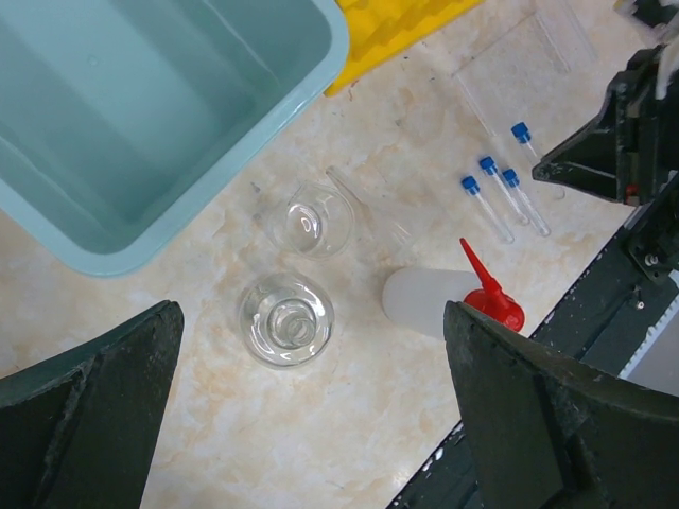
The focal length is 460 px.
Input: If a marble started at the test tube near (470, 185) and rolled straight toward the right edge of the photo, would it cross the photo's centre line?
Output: no
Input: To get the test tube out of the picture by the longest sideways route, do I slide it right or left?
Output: left
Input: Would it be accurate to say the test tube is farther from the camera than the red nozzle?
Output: yes
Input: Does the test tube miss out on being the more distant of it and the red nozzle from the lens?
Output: no
